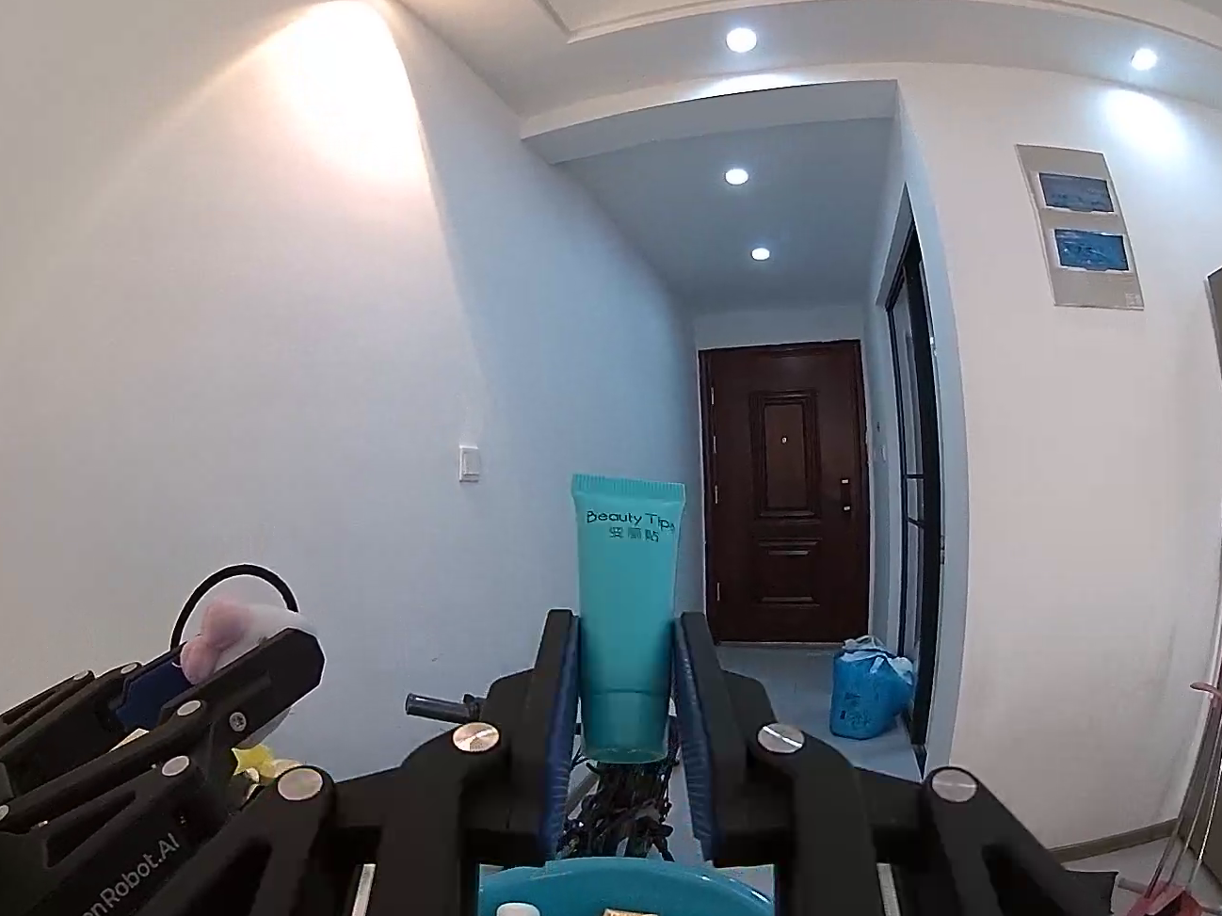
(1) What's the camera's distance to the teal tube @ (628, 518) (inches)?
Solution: The depth is 5.2 in.
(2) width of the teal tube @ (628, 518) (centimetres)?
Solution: The teal tube @ (628, 518): about 1.9 cm.
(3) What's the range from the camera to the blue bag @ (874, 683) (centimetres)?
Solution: 233.2 cm, roughly.
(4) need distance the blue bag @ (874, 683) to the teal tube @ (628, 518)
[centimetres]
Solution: roughly 265.5 cm
